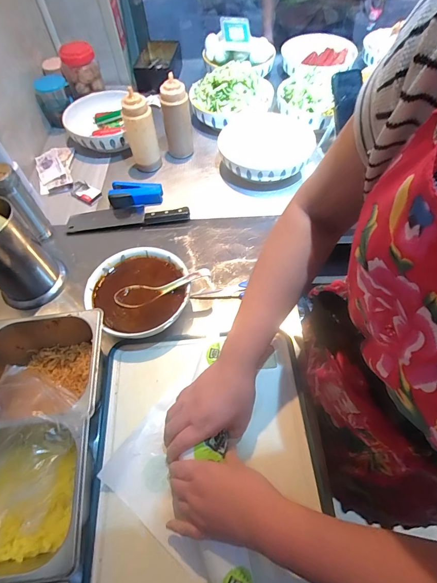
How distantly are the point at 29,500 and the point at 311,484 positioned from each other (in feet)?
1.129

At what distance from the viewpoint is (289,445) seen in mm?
441

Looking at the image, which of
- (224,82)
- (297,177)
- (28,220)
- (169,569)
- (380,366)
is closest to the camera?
(380,366)

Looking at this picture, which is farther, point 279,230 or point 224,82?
point 224,82

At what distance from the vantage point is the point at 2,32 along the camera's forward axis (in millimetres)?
667

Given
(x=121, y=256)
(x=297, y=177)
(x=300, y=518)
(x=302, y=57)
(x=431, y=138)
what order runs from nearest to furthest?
1. (x=431, y=138)
2. (x=300, y=518)
3. (x=121, y=256)
4. (x=297, y=177)
5. (x=302, y=57)

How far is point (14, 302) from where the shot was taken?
22.91 inches

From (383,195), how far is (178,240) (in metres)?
0.485

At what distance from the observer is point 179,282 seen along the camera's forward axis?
1.753 feet

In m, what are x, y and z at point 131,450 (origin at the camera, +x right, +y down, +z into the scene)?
(-0.122, 0.222, 0.433)

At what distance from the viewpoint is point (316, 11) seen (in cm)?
116.5

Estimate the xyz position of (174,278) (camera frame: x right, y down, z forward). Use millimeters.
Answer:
(-77, -21, 551)

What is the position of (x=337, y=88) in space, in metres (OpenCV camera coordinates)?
(0.265, -0.451, 0.717)

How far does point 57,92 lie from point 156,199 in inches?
17.04

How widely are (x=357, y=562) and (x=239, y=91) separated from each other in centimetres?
94.7

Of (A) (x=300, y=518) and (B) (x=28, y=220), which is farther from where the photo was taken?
(B) (x=28, y=220)

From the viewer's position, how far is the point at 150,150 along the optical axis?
2.606ft

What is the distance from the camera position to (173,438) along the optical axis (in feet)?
1.283

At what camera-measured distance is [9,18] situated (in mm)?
730

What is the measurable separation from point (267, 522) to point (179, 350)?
10.97 inches

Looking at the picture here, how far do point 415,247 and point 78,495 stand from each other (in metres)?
0.403

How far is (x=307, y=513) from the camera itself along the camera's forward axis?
295 millimetres
